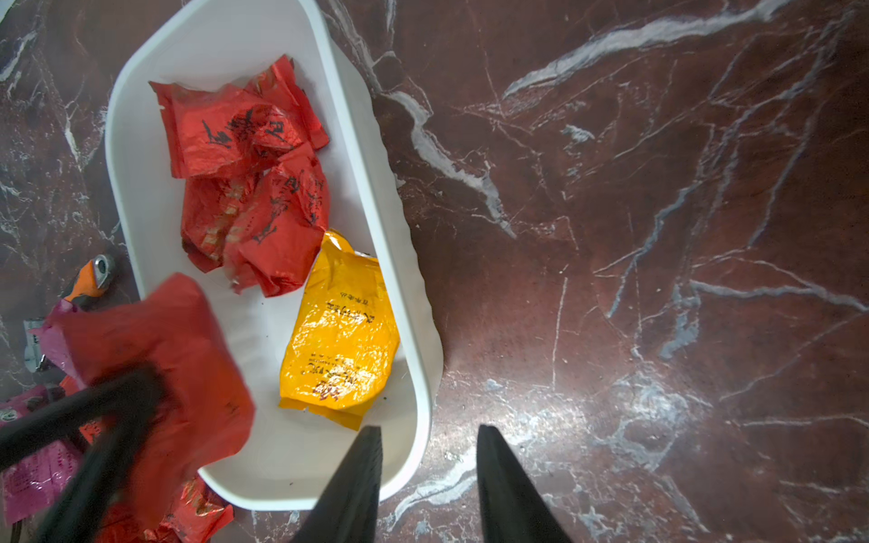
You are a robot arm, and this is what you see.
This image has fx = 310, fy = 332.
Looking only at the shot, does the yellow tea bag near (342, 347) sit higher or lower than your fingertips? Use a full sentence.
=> The yellow tea bag near (342, 347) is higher in the shot.
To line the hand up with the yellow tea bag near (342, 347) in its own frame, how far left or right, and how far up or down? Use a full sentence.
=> The in-plane displacement from the gripper axis to the yellow tea bag near (342, 347) amounts to 50 millimeters to the left and 29 millimeters down.
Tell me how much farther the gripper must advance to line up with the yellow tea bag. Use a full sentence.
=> The yellow tea bag lies ahead of the gripper tips, along the gripper axis, by 75 millimeters.
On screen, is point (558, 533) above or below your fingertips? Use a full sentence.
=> In the picture, point (558, 533) is below the fingertips.
